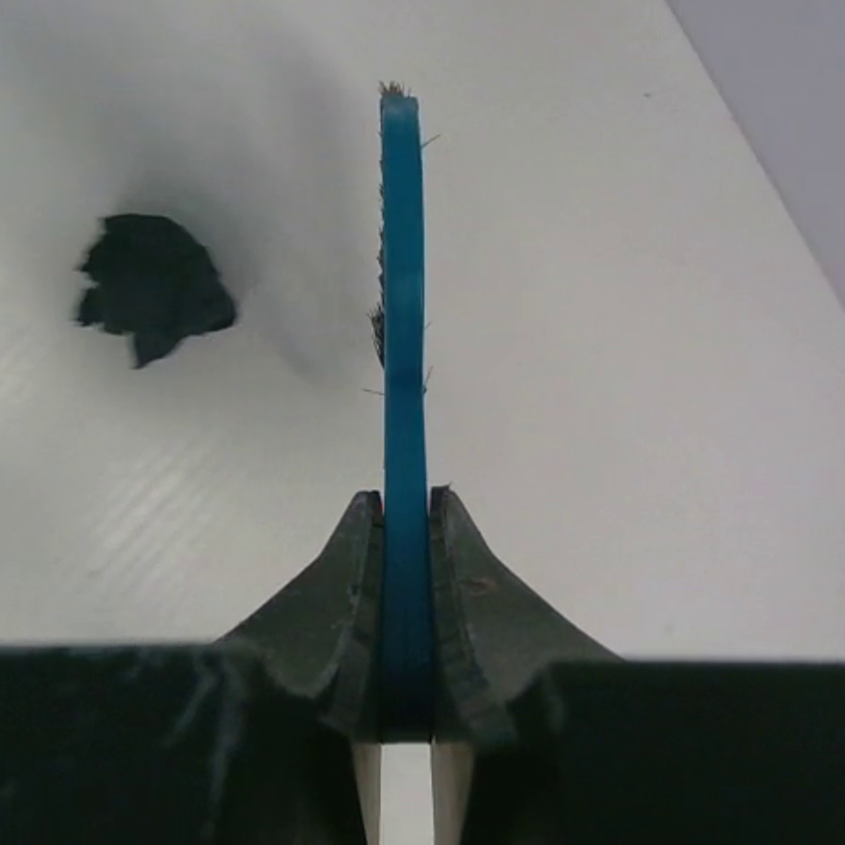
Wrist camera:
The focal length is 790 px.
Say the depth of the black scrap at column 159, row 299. 23.3 cm, roughly.
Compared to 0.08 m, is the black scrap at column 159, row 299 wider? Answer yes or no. No
